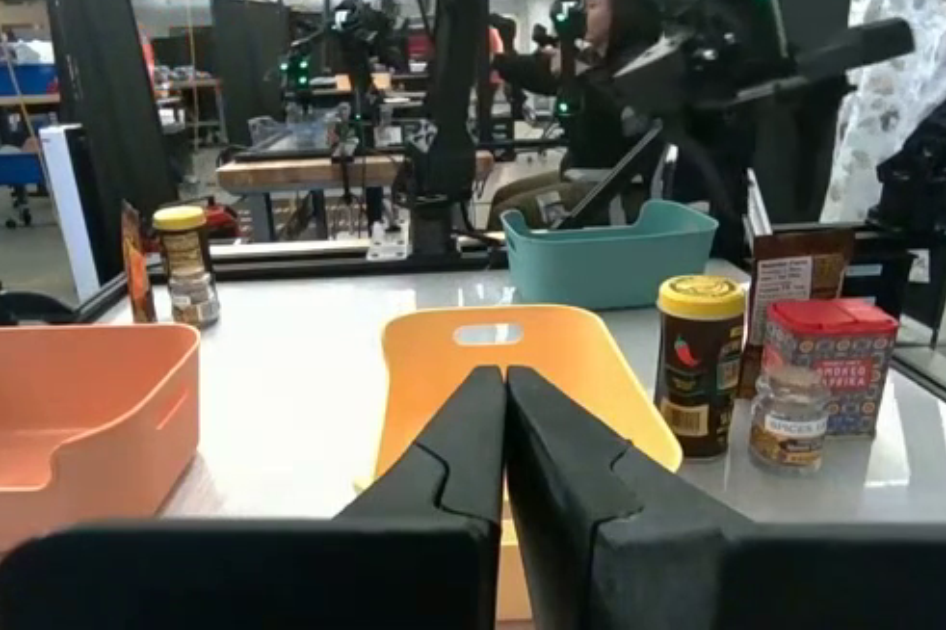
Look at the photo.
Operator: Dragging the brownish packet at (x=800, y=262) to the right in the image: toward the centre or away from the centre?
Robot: away from the centre
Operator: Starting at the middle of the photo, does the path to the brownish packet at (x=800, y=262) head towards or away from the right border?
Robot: towards
